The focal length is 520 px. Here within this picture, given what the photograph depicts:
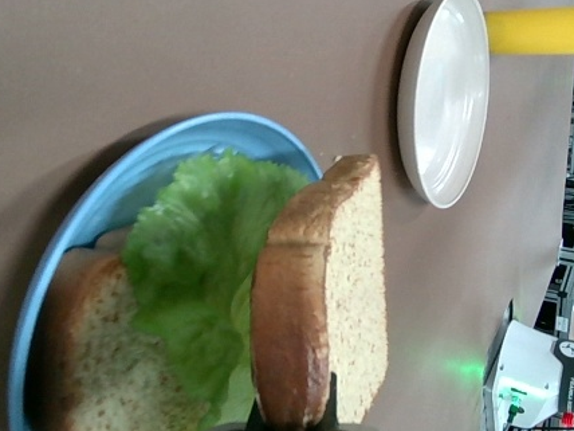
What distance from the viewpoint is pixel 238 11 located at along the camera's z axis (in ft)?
0.90

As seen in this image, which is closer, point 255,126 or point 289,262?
point 289,262

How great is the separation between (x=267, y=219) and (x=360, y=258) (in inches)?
3.46

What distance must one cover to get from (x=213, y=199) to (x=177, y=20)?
84mm

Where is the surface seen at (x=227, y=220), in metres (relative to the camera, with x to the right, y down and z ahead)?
(-0.028, 0.002, 0.249)

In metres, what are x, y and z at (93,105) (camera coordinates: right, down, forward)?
(-0.078, -0.044, 0.215)

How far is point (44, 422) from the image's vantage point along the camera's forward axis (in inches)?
7.87

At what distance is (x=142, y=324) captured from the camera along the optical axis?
219 mm

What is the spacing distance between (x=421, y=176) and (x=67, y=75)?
1.020 feet

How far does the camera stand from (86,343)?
0.20 meters

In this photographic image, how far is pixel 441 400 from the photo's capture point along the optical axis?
0.67 m

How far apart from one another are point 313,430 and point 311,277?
0.04 meters

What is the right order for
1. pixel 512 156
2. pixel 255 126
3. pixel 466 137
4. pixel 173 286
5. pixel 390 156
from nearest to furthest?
pixel 173 286
pixel 255 126
pixel 390 156
pixel 466 137
pixel 512 156

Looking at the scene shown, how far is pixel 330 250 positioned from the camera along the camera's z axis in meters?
0.15

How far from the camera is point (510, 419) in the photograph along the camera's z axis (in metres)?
0.84

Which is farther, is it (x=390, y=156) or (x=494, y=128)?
(x=494, y=128)

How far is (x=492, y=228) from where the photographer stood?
0.78 m

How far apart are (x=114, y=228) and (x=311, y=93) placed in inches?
6.53

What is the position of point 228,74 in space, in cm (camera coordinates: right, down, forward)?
(-3.0, -7.4, 27.4)

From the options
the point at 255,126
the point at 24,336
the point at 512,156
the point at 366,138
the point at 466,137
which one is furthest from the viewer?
the point at 512,156

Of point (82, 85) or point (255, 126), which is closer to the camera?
point (82, 85)

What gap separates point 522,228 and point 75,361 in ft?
3.01

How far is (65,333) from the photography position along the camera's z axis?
196 millimetres
